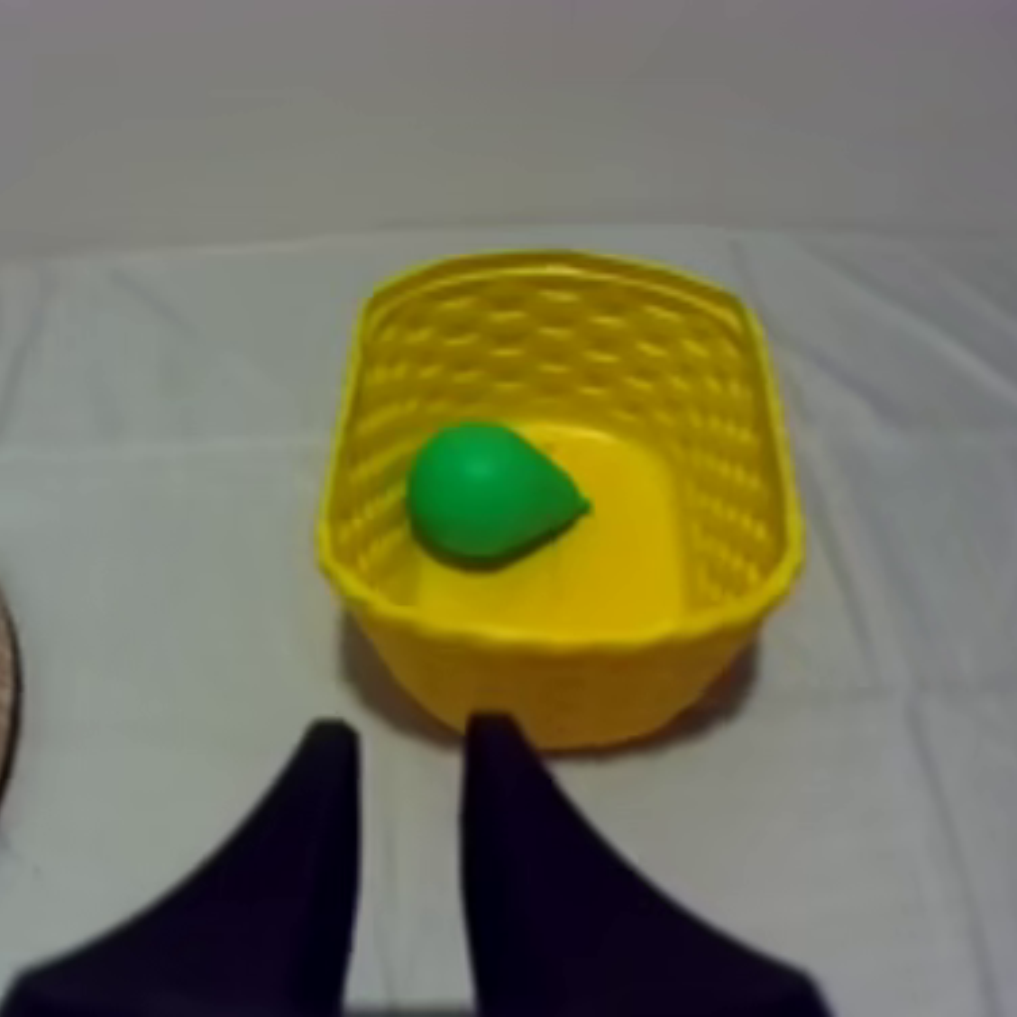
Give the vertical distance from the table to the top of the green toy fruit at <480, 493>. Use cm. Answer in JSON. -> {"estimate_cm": 6.2}
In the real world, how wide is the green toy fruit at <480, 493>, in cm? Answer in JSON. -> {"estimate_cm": 6.5}
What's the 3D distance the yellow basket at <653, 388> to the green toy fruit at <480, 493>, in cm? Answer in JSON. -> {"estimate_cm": 11.7}
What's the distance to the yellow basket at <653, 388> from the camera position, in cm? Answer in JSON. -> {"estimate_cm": 51.2}
